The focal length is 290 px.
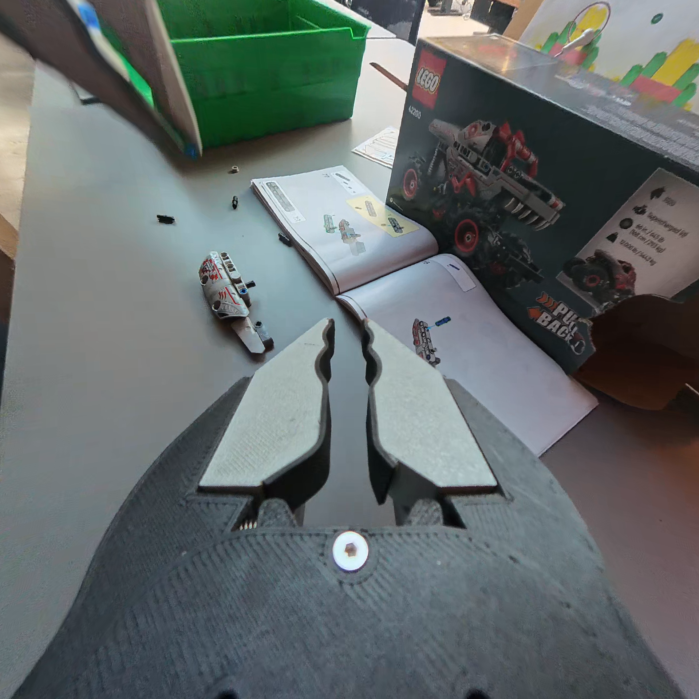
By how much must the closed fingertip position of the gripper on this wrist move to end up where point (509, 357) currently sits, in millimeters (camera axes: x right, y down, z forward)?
(134, 21, 92)

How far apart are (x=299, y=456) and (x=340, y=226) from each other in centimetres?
28.4

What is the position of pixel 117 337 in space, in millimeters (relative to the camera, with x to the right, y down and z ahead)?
(-178, -9, 225)

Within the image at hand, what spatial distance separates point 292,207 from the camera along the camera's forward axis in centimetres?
32.2

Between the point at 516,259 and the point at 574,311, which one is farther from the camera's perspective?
the point at 516,259

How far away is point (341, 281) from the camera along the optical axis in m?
0.264

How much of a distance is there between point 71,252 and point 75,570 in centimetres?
25.8

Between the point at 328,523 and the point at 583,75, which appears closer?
the point at 328,523

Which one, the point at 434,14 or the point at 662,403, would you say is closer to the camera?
the point at 662,403

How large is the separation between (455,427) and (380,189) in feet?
1.196

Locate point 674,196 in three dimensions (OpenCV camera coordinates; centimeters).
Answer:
(16.7, -7.8, 15.0)

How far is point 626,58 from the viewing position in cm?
24.8

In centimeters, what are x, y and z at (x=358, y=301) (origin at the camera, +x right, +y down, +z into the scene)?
(0.8, -4.1, 24.7)

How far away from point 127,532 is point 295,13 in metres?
0.700

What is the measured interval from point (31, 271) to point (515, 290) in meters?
0.414

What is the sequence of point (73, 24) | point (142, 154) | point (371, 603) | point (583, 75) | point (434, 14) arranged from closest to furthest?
point (371, 603)
point (73, 24)
point (583, 75)
point (142, 154)
point (434, 14)

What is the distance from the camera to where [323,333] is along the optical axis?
12.1 centimetres

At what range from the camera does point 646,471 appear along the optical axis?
204 millimetres

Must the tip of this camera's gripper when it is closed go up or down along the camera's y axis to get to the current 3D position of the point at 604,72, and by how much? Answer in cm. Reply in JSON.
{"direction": "up", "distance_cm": 22.9}

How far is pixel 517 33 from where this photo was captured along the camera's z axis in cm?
29.9

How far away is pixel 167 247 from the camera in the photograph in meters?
0.281

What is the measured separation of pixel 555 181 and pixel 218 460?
0.810 ft

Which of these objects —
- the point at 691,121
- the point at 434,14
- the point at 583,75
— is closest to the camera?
the point at 691,121

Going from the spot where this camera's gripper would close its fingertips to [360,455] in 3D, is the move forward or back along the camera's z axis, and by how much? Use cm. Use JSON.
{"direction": "forward", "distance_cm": 4.1}

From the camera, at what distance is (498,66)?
0.206 metres

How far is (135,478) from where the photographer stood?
0.176 meters

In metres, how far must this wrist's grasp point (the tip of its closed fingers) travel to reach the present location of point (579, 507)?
0.191
